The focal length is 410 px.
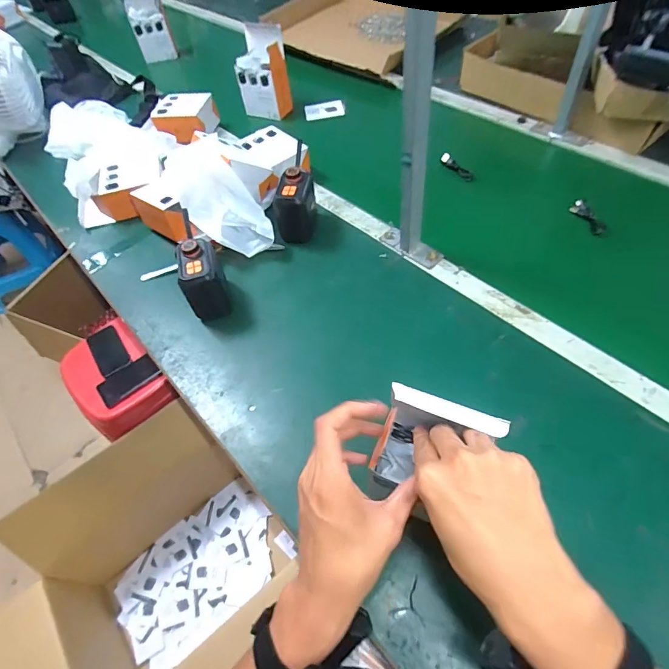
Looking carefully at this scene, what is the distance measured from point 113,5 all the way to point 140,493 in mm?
2156

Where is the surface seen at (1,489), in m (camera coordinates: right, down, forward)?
(-1.196, 0.557, 1.467)

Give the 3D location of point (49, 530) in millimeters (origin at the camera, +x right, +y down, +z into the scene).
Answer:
(-617, 423, 883)

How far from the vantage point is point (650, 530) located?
1.392 ft

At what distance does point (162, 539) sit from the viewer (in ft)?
3.630

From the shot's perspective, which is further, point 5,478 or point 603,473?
point 5,478

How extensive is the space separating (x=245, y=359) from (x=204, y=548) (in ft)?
2.485

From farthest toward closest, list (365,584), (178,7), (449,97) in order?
(178,7) > (449,97) > (365,584)

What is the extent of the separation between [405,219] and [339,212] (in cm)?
16.8

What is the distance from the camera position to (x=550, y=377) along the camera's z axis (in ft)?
1.721

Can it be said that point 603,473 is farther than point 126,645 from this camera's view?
No

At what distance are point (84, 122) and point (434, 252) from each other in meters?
0.835

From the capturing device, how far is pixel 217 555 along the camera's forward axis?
1.059m

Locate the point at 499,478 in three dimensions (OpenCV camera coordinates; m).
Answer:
(0.110, 0.096, 0.271)

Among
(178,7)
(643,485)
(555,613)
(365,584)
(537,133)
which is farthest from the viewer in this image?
(178,7)

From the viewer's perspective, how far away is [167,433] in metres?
1.021

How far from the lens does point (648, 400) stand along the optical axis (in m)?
0.492

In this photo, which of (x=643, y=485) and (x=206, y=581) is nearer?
(x=643, y=485)

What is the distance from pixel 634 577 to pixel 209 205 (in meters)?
0.718

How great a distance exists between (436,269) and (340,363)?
217 mm

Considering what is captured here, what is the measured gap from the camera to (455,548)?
0.268 metres

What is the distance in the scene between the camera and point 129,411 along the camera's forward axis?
0.907 metres

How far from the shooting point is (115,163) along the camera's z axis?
2.538ft
